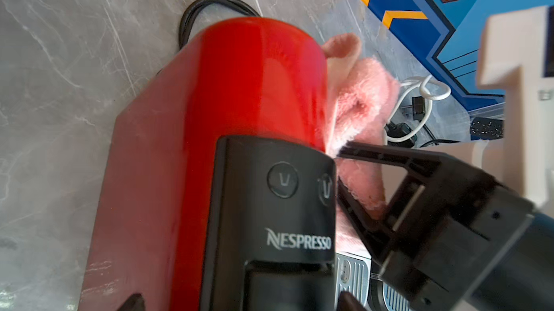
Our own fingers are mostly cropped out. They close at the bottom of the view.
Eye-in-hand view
Distance of the pink cloth seen at (361, 102) from the lens, in m?
approximately 0.161 meters
To grab the pink cloth seen at (361, 102), do I steer left or right?
right
